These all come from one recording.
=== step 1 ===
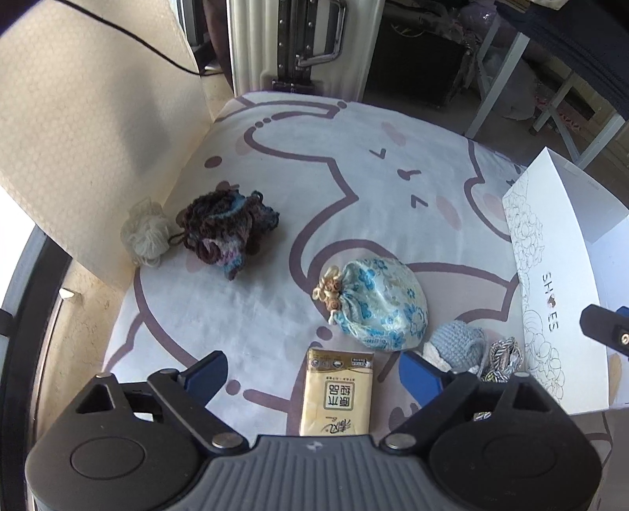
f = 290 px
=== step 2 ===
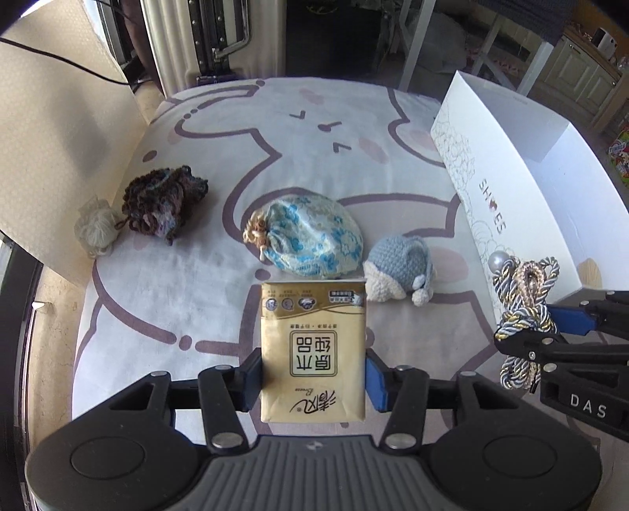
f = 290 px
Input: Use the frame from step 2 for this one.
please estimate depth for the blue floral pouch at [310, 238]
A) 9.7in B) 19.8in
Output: A)
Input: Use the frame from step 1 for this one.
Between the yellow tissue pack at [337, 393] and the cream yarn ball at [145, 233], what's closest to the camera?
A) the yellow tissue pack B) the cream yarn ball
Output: A)
